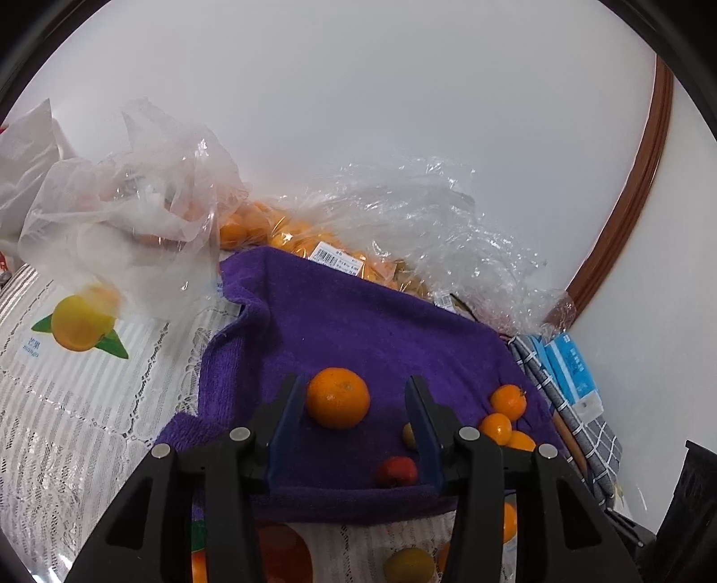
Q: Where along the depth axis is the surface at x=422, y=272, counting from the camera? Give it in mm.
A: 368 mm
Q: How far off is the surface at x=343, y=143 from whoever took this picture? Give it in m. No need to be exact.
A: 0.32 m
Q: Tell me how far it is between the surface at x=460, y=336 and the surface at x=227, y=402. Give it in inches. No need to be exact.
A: 12 in
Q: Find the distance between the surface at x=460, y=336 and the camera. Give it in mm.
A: 338 mm
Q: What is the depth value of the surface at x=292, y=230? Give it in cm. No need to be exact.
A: 31 cm
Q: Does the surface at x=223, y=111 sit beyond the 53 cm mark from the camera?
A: no
